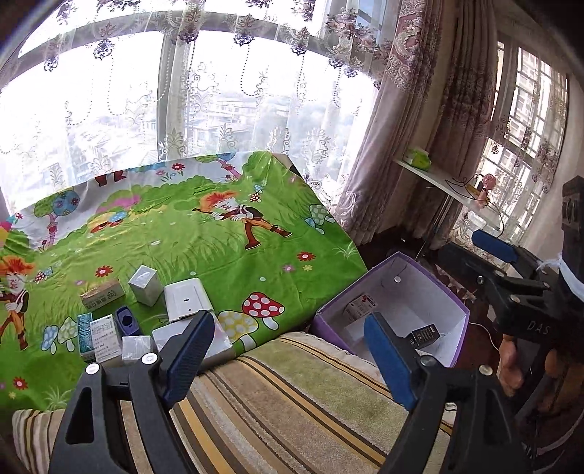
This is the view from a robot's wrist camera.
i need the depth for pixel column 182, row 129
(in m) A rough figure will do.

0.59 m

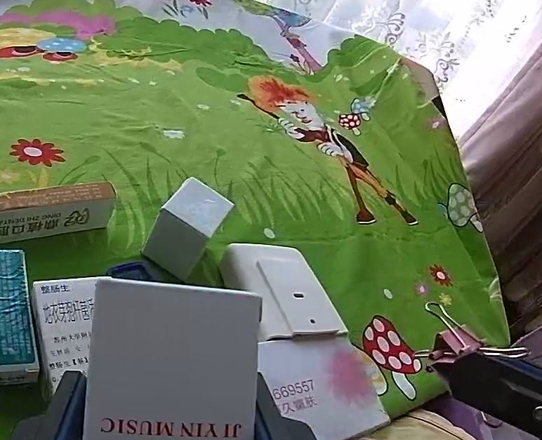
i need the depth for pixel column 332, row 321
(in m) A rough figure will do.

0.26 m

